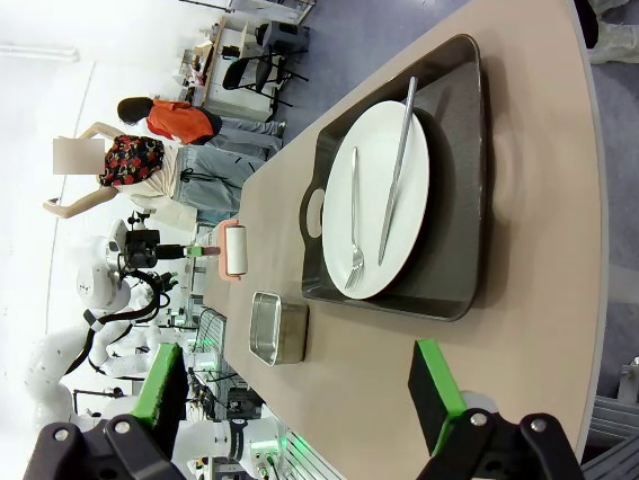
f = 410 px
farthest of the spot at pixel column 513, row 252 and the spot at pixel column 20, row 54: the spot at pixel column 20, row 54
closer one (the spot at pixel column 351, row 433, the spot at pixel column 490, row 28): the spot at pixel column 490, row 28
distance from camera to the spot at pixel column 463, row 385: 0.348 m
